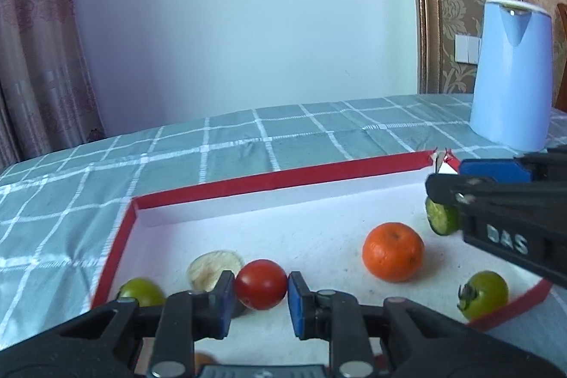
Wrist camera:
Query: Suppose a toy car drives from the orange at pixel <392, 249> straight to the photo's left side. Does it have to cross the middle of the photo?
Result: Yes
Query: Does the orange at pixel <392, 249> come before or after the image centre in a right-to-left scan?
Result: Before
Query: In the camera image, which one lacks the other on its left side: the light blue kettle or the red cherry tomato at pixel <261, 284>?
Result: The red cherry tomato
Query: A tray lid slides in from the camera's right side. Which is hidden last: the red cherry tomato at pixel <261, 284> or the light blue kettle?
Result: The red cherry tomato
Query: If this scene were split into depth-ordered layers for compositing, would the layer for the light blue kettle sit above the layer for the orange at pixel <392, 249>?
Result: No
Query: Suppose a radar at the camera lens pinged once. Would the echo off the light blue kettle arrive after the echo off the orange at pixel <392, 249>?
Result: Yes
